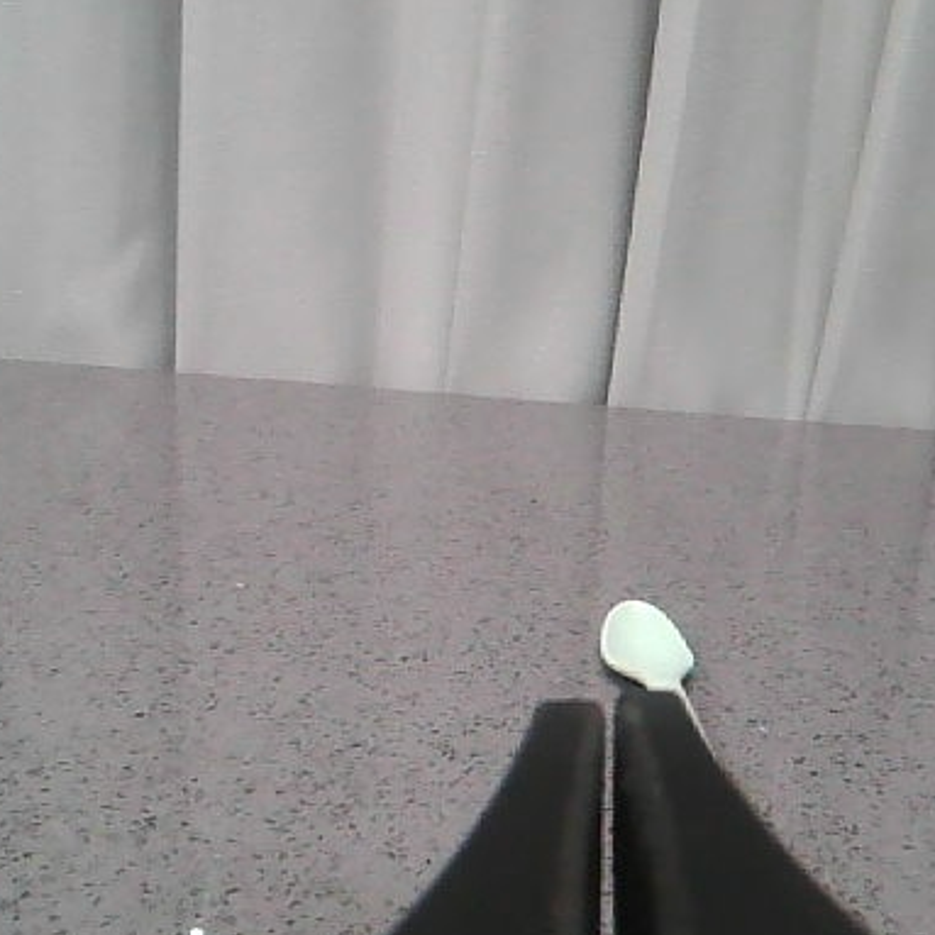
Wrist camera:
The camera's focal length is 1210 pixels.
Straight-line distance, gripper fingertips to the spoon? No need to be exact. Write numbers in words. thirty-one centimetres
